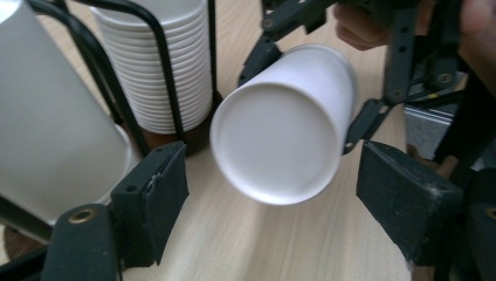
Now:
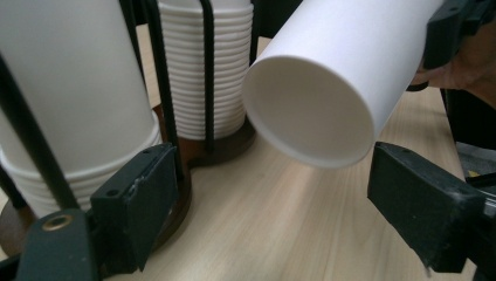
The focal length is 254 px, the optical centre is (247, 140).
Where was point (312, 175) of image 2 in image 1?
hidden
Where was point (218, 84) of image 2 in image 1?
[179, 87]
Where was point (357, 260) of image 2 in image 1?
[312, 232]
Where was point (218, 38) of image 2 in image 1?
[172, 46]
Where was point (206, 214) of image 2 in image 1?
[186, 209]
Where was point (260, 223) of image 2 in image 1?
[233, 210]
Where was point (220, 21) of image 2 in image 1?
[171, 31]
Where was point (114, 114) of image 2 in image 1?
[86, 165]
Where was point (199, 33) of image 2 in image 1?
[151, 45]
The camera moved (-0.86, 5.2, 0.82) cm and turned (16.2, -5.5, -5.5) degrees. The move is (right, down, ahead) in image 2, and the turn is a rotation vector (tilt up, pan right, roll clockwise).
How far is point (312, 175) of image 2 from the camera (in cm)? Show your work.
Same point in image 1: hidden, so can't triangulate
Estimated depth ≈ 20.4 cm
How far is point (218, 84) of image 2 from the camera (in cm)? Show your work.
Same point in image 1: (179, 87)
Lens distortion: small
With the camera's turn undone = (179, 87) rotated by (-16.2, 5.5, 5.5) degrees = (208, 155)
Disparity in y = 155 - 84 = 71 px
Pixels from centre = 155 - 140 = 15 px
Depth = (focal length · move down - pixels from centre · move ahead) / disparity = (254 · 5.2 - 15 · 0.82) / 71 = (1320.8 - 12.3) / 71 = 1308.5 / 71 = 18.4 cm
